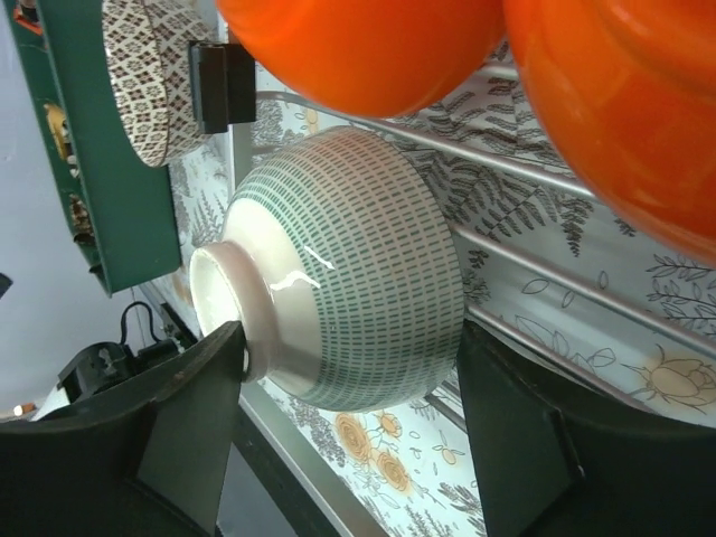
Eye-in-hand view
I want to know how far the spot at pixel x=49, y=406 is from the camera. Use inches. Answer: The spot at pixel x=49, y=406 sits about 20.7 inches away.
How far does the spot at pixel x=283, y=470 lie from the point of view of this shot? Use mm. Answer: 454 millimetres from the camera.
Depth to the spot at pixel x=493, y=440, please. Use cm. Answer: Around 11.1 centimetres.
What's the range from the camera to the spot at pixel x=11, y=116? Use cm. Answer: The depth is 62.1 centimetres.
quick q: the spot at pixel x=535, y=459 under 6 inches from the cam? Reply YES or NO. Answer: YES
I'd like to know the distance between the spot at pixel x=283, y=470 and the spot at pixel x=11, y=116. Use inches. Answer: Close to 24.4 inches.
